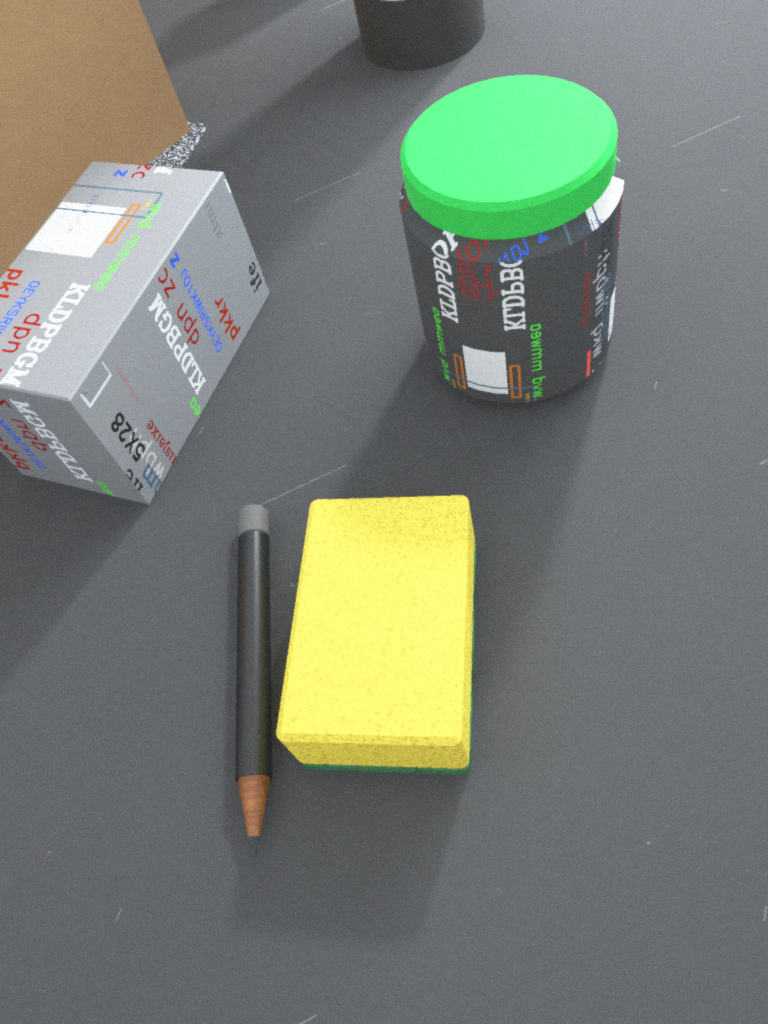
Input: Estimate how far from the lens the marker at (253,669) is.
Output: 28.7 cm
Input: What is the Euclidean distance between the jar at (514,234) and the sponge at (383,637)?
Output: 13.7 cm
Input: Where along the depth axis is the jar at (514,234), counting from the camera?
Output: 27.0 cm
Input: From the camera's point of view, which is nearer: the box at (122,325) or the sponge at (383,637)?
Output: the sponge
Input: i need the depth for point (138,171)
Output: 36.0 cm
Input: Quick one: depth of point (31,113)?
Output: 42.1 cm
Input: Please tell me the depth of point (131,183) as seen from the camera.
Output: 35.6 cm
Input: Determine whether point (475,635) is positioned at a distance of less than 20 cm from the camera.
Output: nope
